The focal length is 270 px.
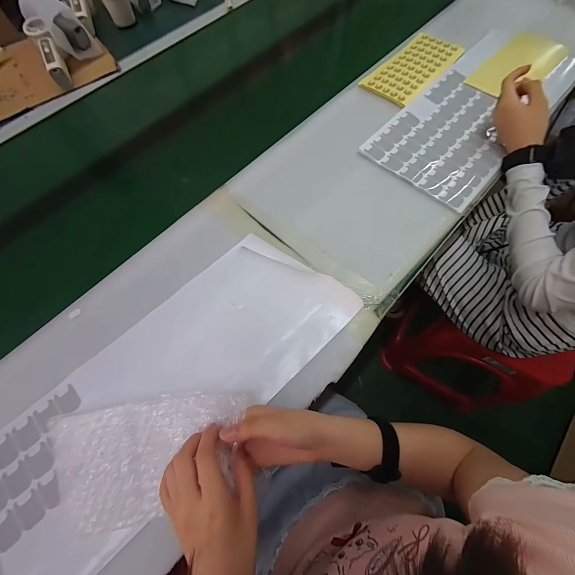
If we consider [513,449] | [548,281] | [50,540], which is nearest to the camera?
[50,540]

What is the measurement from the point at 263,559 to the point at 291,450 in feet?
0.669

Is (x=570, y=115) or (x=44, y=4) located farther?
(x=570, y=115)

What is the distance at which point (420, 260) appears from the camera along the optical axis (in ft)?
1.300

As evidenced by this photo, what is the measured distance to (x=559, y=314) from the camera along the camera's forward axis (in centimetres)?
46.8

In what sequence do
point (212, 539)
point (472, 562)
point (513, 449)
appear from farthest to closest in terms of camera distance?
point (513, 449)
point (212, 539)
point (472, 562)

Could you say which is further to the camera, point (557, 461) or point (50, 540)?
point (557, 461)

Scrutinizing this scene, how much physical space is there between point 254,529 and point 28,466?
10.72 inches

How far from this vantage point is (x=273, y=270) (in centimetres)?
38.2

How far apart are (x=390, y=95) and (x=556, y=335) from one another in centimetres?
53.2

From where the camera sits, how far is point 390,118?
49.4cm

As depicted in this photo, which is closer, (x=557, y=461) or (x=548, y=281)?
(x=548, y=281)

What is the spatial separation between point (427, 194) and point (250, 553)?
49.0cm

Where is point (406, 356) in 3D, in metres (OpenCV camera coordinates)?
(0.413, 0.238, 0.950)

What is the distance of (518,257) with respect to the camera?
429 mm

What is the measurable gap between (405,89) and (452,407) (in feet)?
3.225

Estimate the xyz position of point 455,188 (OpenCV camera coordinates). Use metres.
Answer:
(0.269, -0.158, 0.436)

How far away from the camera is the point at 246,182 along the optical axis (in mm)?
462

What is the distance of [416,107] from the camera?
0.505 metres

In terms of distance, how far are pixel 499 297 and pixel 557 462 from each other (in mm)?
825

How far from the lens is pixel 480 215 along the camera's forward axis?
22.43 inches

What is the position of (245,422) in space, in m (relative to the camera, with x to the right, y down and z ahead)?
(-0.039, 0.126, 0.254)

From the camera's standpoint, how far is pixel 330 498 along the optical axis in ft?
1.200
